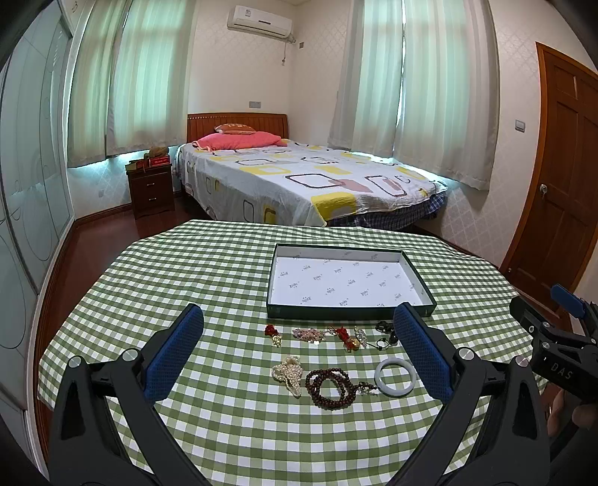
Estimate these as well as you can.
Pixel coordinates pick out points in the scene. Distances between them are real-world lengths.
How long would a straight line from pixel 345,273 to pixel 430,150 be? Tell me briefly. Answer: roughly 1609 mm
How long would a straight line from pixel 409,155 to pixel 152,273 be? Tell me briefly. Answer: roughly 1978 mm
How long would a straight line from pixel 211,257 to pixel 215,302 be? Tell me briefly. Answer: roughly 162 mm
What's the camera's distance to pixel 345,273? Tell me briefly. Answer: About 527 mm from the camera.
Give me the depth of pixel 279,429. Tell me briefly. Answer: Looks like 217 mm.
Which one is more distant from the lens: pixel 211,257 or pixel 409,155? Tell me briefly. Answer: Pixel 409,155 is the farther one.
Which lies at a shorter distance from the camera: pixel 215,302 or pixel 430,150? Tell me briefly. Answer: That would be pixel 215,302.
please estimate depth for pixel 152,273
Tell me briefly. Answer: Depth: 463 mm.
